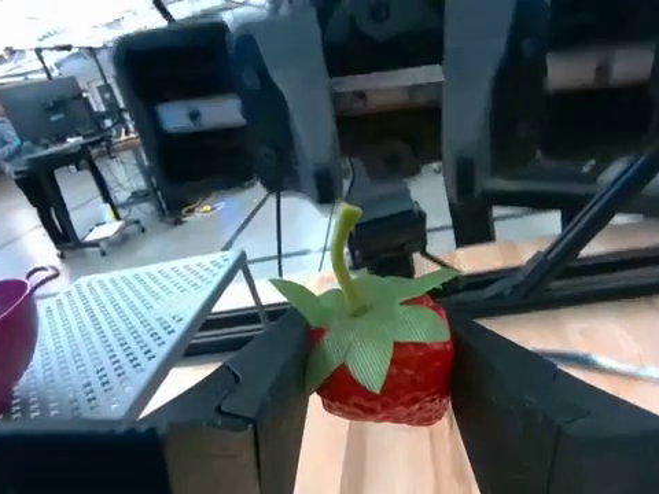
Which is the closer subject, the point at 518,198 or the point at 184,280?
the point at 184,280

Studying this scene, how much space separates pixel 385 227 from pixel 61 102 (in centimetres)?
404.7

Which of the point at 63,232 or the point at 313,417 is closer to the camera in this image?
the point at 313,417

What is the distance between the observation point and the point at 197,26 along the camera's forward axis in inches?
5.82

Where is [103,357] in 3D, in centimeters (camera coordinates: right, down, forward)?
(-17.6, 8.6, 34.6)

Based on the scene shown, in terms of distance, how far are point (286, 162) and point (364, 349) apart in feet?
0.282

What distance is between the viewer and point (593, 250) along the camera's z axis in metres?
0.546

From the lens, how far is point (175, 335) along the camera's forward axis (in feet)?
1.143

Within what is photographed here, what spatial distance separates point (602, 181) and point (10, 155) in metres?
4.177

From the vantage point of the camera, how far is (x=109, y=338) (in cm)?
37.6

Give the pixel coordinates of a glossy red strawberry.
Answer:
(387, 360)

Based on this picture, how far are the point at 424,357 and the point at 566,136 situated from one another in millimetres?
109

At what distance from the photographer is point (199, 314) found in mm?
377

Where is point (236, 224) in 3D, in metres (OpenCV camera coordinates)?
(-0.780, -0.189, 3.758)

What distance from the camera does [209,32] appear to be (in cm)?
14.9

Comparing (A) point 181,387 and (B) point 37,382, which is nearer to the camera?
(B) point 37,382

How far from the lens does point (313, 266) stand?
2733mm

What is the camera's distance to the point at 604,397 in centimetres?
6.4
